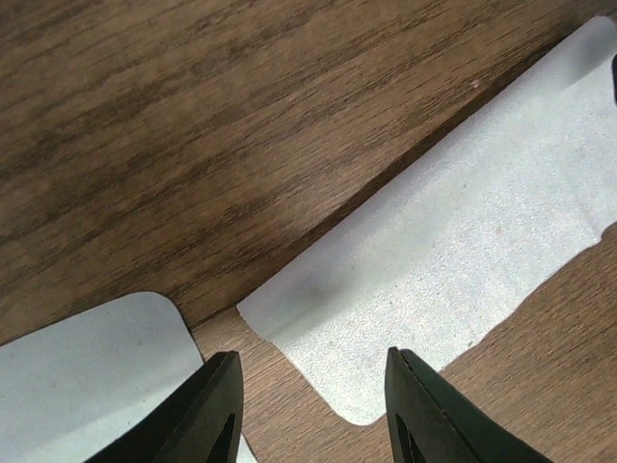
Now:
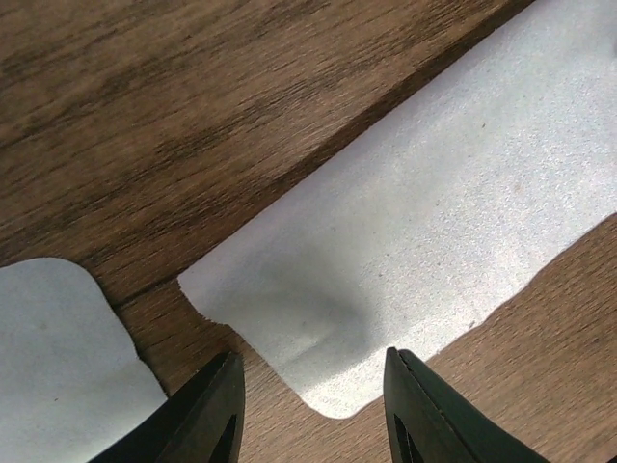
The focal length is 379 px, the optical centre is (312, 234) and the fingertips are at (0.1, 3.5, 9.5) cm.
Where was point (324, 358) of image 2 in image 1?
[348, 371]
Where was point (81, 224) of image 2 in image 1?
[170, 267]
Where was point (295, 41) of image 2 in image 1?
[321, 134]
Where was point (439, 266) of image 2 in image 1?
[438, 295]
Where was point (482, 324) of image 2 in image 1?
[480, 344]
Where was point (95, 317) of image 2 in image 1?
[175, 336]
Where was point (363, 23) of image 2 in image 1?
[370, 118]
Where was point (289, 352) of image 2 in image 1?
[320, 366]
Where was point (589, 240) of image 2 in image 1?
[568, 271]
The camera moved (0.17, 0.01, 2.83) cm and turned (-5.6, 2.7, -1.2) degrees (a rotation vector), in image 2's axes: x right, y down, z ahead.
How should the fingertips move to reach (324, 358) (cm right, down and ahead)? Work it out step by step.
Match in image 1: (348, 371)
Lens distortion: small
With the camera's turn undone = (348, 371) rotated by (5.6, -2.7, 1.2) degrees = (327, 331)
Parallax in y = 331 - 358 = -27 px
Pixels from centre = 331 - 234 = 97 px
Depth = (focal length · move down - pixels from centre · move ahead) / parallax = (379 · 0.01 - 97 · 2.83) / (-27) = (3.79 - 274.51) / (-27) = -270.72 / (-27) = 10.0 cm
Right of the camera = (x - centre x) · depth / focal length = (324 - 312) · 10.0 / 379 = 0.3 cm
Down from the camera = (y - centre y) · depth / focal length = (358 - 234) · 10.0 / 379 = 3.3 cm
From the fingertips = (right, down, depth) - fingertips = (0.3, 3.3, 10.0) - (0.1, 3.5, 9.5) = (0.2, -0.2, 0.5) cm
Would closing now pinch that exact spot? maybe
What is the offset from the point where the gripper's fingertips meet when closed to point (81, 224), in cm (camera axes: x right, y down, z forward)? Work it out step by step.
Match in image 1: (170, 267)
Lens distortion: small
With the camera's turn undone = (170, 267) rotated by (5.6, -2.7, 1.2) degrees = (149, 227)
Parallax in x = 149 - 81 = 68 px
Pixels from centre = 149 - 312 = -163 px
Depth = (focal length · move right - pixels from centre · move ahead) / parallax = (379 · 0.17 - (-163) · 2.83) / 68 = (64.43 - (-461.29)) / 68 = 525.72 / 68 = 7.7 cm
Right of the camera = (x - centre x) · depth / focal length = (81 - 312) · 7.7 / 379 = -4.7 cm
Down from the camera = (y - centre y) · depth / focal length = (224 - 234) · 7.7 / 379 = -0.2 cm
From the fingertips = (right, down, depth) - fingertips = (-4.7, -0.2, 7.7) - (0.1, 3.5, 9.5) = (-4.8, -3.7, -1.8) cm
Would closing now pinch that exact spot? no
